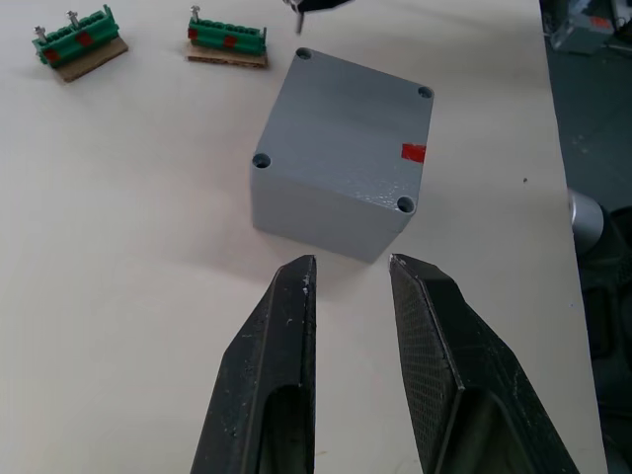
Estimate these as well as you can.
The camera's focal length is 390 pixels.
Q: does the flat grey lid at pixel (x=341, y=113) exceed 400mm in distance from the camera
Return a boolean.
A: False
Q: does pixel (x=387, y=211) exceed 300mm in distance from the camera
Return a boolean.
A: False
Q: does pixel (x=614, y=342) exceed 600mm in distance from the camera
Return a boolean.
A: False
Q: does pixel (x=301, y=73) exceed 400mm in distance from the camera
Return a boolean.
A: False
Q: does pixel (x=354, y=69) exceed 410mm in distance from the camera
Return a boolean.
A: False
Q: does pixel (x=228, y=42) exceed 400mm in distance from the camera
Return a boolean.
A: False
